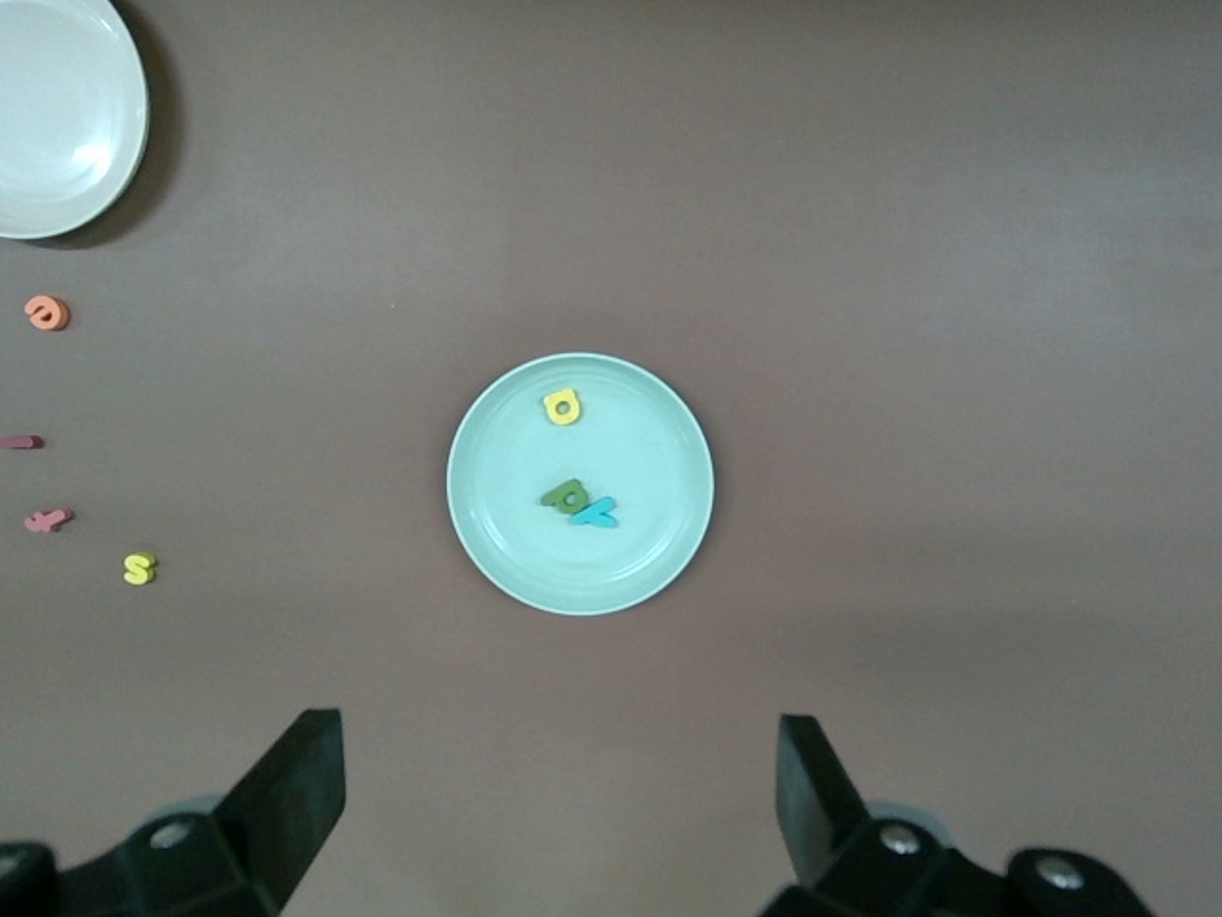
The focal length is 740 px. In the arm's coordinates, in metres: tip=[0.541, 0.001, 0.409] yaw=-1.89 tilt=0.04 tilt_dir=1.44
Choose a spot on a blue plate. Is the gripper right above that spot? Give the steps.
Blue plate: at (634, 447)
Spot straight below the gripper: (616, 473)
Gap right in the image ~ 0.015 m
Gap up in the image ~ 0.020 m
Image right, in the arm's axes = (cos(yaw), sin(yaw)) = (cos(-1.89), sin(-1.89)) = (-0.314, -0.949)
Image up, in the arm's axes = (-sin(yaw), cos(yaw)) = (0.949, -0.314)
Move = gap right * image right + gap up * image up = 0.015 * (-0.314, -0.949) + 0.020 * (0.949, -0.314) = (0.014, -0.021) m
Target = tip + move = (0.541, 0.001) + (0.014, -0.021) = (0.555, -0.020) m
Distance to move = sqrt(0.014**2 + (-0.021)**2) = 0.025 m
Lined up (within 0.02 m)? 0.025 >= 0.02, so no
